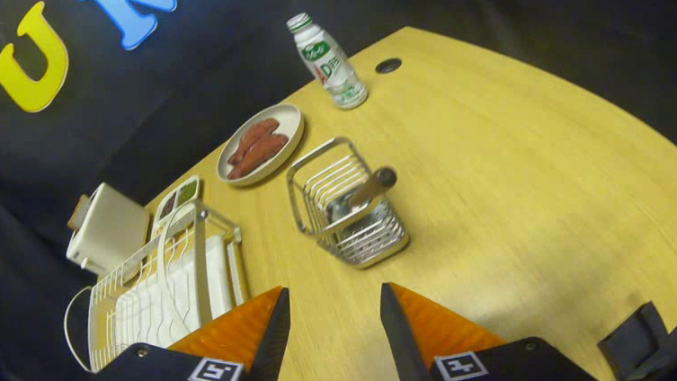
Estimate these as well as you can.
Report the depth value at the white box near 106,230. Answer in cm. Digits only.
47.5
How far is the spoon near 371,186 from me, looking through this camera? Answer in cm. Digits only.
20.5
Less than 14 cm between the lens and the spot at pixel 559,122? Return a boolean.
False
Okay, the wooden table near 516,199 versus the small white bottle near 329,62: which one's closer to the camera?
wooden table
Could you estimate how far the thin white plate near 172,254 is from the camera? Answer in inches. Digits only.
18.0
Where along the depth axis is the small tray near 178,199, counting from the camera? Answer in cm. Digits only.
59.5
